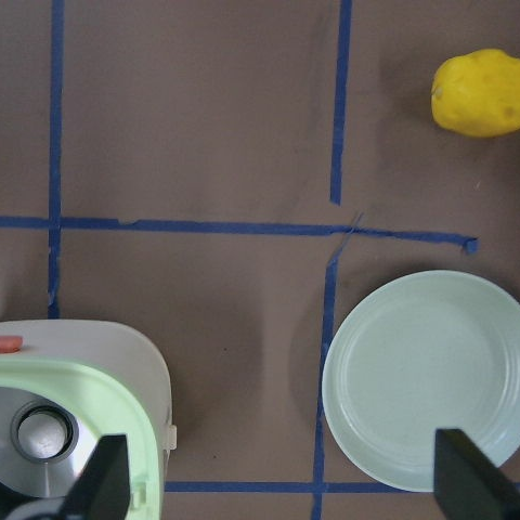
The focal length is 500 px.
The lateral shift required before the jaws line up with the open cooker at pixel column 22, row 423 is one hundred eighty-seven millimetres left.
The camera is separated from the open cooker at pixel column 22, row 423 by three hundred ninety-eight millimetres.
